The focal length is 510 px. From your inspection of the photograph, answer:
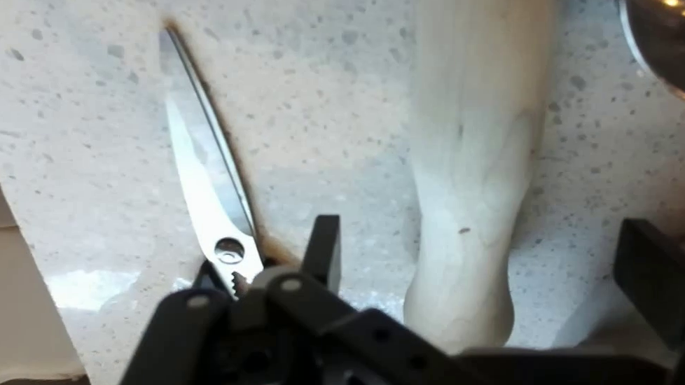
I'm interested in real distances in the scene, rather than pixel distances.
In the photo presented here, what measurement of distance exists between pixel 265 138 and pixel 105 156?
60mm

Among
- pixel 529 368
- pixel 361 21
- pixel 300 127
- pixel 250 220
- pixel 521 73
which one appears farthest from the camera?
pixel 250 220

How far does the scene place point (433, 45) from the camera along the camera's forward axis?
0.401 ft

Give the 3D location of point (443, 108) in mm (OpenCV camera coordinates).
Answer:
(26, -21, 129)

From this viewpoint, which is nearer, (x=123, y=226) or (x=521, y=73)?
(x=521, y=73)

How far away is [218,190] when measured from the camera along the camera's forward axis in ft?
0.64

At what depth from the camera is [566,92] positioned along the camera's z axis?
161 mm

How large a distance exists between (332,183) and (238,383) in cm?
9.1

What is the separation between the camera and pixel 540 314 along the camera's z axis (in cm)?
24.1

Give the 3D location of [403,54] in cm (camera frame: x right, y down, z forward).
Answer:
(1.9, -4.3, 15.6)

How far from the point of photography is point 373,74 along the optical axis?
16.2 cm

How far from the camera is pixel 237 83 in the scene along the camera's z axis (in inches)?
6.61

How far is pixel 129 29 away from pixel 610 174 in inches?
6.69

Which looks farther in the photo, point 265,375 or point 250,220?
point 250,220

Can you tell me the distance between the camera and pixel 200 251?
0.23 metres

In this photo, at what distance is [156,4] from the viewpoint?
0.15m

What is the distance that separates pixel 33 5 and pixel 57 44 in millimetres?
12
